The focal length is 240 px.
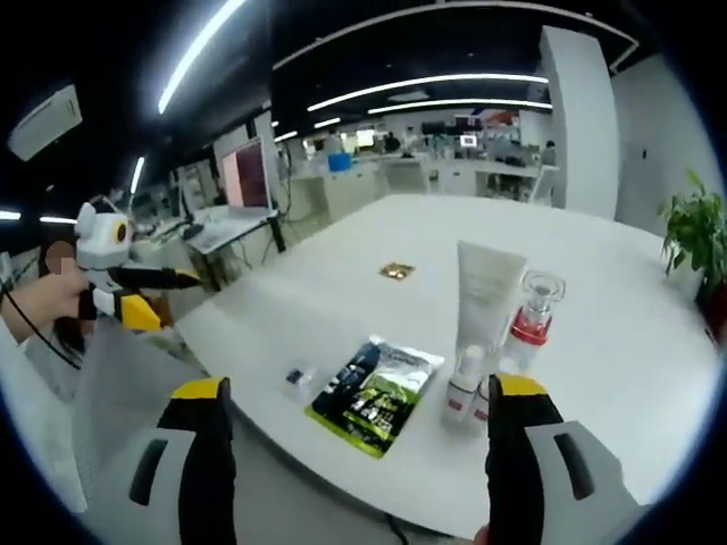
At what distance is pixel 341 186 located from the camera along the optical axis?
2861 mm

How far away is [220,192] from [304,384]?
519.6 centimetres

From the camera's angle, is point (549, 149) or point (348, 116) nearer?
point (549, 149)

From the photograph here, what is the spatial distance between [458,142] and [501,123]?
3.620 feet

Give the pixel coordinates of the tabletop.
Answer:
(636, 341)

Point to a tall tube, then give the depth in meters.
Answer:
(486, 298), 0.181 meters

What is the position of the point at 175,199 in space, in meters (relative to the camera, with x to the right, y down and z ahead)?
(-1.161, -0.471, 1.137)

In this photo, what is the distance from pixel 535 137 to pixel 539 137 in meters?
0.085

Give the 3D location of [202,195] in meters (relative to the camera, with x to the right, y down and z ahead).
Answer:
(-3.428, -1.706, 4.253)

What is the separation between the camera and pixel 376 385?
0.936ft

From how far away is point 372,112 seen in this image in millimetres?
4425

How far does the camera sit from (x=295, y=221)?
3.760 meters

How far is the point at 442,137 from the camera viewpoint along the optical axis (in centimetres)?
431.1

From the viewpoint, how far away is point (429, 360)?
1.006 feet

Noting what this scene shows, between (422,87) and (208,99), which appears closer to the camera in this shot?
(208,99)

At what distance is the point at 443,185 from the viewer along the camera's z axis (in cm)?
225.1

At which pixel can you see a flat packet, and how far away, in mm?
(377, 394), 273 mm

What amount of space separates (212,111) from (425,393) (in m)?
0.919

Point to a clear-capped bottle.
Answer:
[531, 320]

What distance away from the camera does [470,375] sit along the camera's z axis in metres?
0.167

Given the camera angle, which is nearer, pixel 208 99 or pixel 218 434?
pixel 218 434
